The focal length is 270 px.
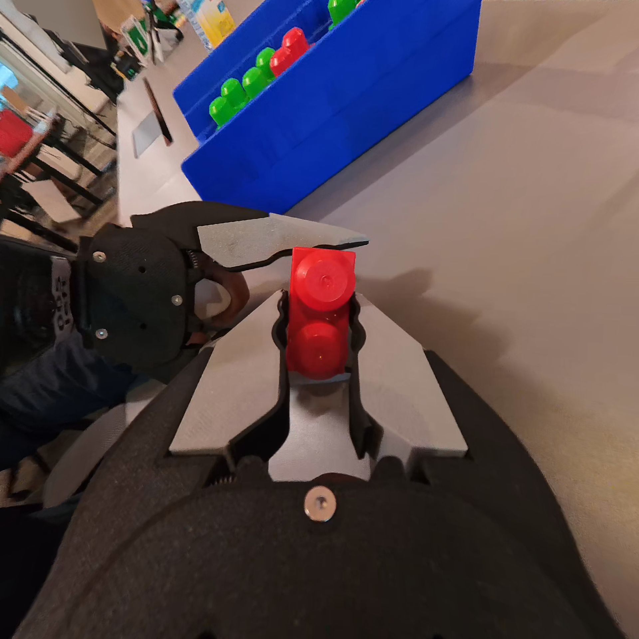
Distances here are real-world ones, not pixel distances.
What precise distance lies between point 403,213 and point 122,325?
0.217 m

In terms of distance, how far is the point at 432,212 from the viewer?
21.4cm

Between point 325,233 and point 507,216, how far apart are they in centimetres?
13.0

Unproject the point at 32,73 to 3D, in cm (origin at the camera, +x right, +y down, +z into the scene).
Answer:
(-430.6, -369.7, 402.1)

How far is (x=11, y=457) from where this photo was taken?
29.2 centimetres

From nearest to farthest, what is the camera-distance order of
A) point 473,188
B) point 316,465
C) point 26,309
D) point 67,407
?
point 26,309
point 316,465
point 473,188
point 67,407

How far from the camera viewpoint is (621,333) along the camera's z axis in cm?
13.4

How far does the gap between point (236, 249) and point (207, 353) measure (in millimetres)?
79

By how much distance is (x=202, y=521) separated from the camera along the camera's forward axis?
4.7 cm

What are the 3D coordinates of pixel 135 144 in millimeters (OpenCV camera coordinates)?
(-508, -484, 741)

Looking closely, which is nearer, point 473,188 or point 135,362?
point 135,362

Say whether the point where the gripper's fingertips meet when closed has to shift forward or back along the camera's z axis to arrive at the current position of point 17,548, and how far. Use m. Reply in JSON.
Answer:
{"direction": "forward", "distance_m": 0.123}

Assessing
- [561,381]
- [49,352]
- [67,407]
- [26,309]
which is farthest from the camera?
[67,407]

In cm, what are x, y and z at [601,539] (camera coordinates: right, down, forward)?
(11.7, 9.1, 11.1)

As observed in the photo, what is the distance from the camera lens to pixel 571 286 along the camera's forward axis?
5.99 inches

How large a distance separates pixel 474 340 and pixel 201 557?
167 mm

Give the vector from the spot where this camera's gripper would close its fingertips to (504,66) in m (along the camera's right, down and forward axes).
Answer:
(0.167, -0.214, 0.089)

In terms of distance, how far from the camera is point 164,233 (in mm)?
145

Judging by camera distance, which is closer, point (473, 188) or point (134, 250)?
point (134, 250)

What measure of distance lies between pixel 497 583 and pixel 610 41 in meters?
0.357

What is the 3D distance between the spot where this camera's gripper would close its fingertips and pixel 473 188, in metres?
0.156

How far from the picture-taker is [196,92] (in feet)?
1.124

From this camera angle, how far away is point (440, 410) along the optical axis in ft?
0.237

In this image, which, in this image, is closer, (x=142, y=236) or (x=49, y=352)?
(x=142, y=236)

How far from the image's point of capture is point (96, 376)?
26.9 centimetres

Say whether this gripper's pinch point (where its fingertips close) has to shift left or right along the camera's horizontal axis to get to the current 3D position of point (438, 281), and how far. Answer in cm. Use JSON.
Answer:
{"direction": "right", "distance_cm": 8.4}

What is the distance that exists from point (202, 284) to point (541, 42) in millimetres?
353
